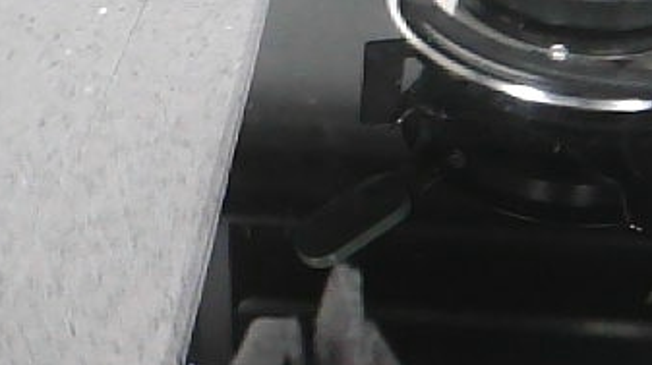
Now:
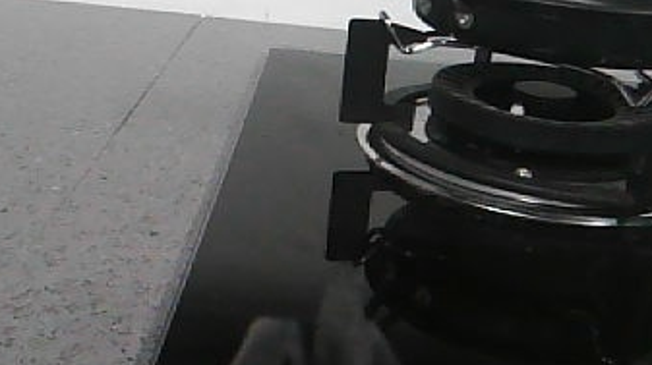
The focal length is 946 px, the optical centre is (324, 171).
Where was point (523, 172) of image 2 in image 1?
[557, 51]
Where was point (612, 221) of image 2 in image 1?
[647, 103]
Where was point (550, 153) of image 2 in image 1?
[586, 27]
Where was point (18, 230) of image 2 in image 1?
[57, 148]
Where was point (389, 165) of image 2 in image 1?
[420, 41]
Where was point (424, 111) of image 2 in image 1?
out of view
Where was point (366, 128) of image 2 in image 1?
out of view
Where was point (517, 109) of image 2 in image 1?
out of view
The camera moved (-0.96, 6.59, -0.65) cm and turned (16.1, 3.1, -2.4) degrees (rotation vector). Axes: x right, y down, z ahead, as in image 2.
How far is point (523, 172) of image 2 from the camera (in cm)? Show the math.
Match in image 1: (557, 51)
Lens distortion: small
Without the rotation = (557, 51) rotated by (-16.1, -3.1, 2.4) degrees = (503, 327)
Shift in y = 327 - 172 = 155 px
Pixels from centre = 327 - 171 = 156 px
Depth = (focal length · move down - pixels from centre · move ahead) / shift = (946 · 6.59 - 156 · (-0.65)) / 155 = (6234.14 - (-101.4)) / 155 = 6335.54 / 155 = 40.9 cm
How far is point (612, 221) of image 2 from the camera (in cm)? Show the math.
Match in image 1: (647, 103)
Lens distortion: small
Without the rotation = (647, 103) rotated by (-16.1, -3.1, 2.4) degrees = (594, 384)
Shift in y = 384 - 221 = 163 px
Pixels from centre = 384 - 171 = 213 px
Depth = (focal length · move down - pixels from centre · move ahead) / shift = (946 · 6.59 - 213 · (-0.65)) / 163 = (6234.14 - (-138.45)) / 163 = 6372.59 / 163 = 39.1 cm
